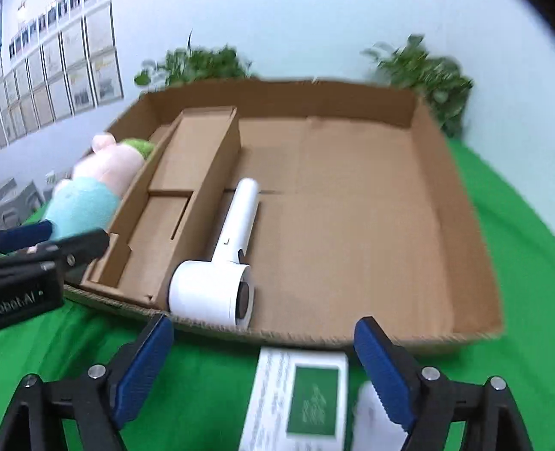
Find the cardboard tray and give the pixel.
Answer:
(471,222)

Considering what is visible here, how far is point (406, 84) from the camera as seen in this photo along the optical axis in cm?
81.8

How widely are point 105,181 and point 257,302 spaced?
0.671 feet

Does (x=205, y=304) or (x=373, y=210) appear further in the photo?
(x=373, y=210)

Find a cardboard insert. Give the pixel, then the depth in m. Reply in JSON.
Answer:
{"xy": [179, 200], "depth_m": 0.267}

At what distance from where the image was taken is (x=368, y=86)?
14.54 inches

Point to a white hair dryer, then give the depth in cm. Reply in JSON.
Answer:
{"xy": [224, 265], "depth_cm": 20.2}

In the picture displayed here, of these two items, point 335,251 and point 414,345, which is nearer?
point 414,345

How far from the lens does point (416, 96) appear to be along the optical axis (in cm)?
36.0

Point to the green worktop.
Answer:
[518, 248]

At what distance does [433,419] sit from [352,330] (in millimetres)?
170

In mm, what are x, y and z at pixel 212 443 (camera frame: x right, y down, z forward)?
(-43, 152, 134)

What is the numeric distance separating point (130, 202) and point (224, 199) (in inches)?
4.38

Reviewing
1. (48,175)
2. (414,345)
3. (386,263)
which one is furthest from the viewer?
(48,175)

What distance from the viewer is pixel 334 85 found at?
1.250 feet

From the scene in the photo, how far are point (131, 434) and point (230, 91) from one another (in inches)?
19.06

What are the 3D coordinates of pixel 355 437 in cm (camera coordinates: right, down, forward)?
(5.4, 13.5, 12.4)

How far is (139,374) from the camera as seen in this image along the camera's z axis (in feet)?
0.221

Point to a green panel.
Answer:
(295, 414)

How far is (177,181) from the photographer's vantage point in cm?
27.3

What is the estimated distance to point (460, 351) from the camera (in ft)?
0.585

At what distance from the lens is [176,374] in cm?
17.7
